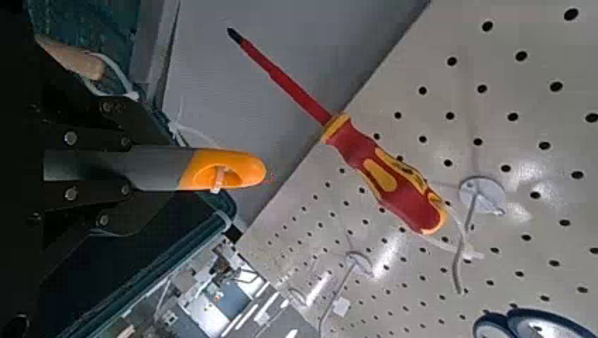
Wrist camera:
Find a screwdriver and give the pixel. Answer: x=370, y=166
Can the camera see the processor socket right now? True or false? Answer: false
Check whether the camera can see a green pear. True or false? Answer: false
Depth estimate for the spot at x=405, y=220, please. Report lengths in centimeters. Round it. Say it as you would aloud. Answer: twenty centimetres
